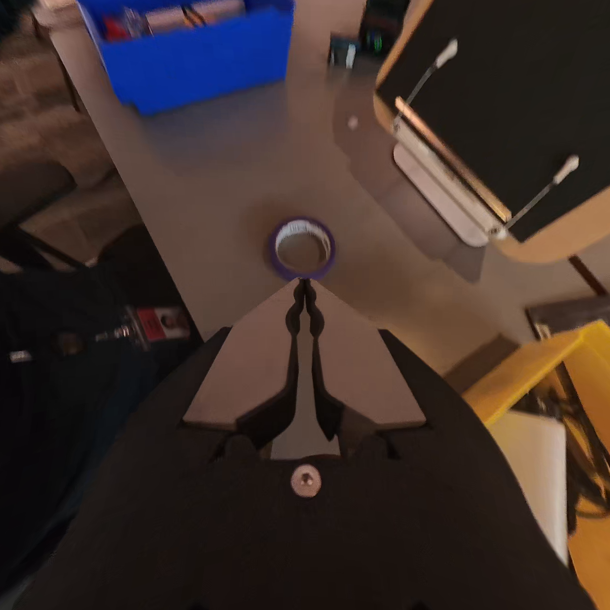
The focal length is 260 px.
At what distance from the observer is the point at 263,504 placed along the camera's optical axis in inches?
1.82

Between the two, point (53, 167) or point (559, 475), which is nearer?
point (559, 475)

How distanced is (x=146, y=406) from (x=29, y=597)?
0.110 feet

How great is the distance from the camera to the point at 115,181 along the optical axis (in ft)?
3.902

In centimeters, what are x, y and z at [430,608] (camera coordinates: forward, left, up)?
(3.6, -1.8, -4.3)

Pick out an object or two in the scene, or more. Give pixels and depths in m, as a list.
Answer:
- purple tape roll (274,254): 0.362 m
- stand (511,82): 0.281 m
- grey table (214,181): 0.408 m
- yellow bin (544,363): 0.282 m
- blue bin (198,66): 0.390 m

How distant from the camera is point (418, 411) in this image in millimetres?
67

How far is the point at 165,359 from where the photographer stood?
0.417 metres

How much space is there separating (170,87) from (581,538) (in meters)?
0.820

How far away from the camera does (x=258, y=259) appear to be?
38.3 cm

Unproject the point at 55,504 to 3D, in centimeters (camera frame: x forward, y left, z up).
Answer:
(28.7, 27.9, -22.4)

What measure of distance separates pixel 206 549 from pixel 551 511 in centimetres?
37.0

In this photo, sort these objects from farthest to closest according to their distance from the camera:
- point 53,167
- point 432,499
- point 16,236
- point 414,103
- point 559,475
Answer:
point 16,236
point 53,167
point 414,103
point 559,475
point 432,499

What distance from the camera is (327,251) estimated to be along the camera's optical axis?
0.391 meters

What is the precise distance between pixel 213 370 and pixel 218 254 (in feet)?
1.088

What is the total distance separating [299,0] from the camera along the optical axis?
526 mm

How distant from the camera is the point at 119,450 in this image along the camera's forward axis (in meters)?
0.058

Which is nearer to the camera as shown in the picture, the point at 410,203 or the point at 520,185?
the point at 520,185
